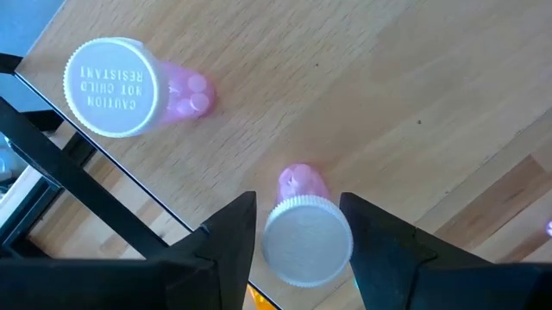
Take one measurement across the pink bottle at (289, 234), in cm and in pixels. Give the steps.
True size ≈ 2.4 cm
Opposite edges: (263, 250), (337, 207)
Size in the image = √((337 - 263)² + (250 - 207)²) = 86 px
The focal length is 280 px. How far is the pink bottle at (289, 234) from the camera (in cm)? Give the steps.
Depth = focal length · true size / size in the image = 280 · 2.4 / 86 = 7.8 cm
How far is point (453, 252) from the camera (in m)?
0.06
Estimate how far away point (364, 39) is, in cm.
12.6
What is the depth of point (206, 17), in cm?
12.8
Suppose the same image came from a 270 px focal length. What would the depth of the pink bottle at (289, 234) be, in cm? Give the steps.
Depth = focal length · true size / size in the image = 270 · 2.4 / 86 = 7.5 cm
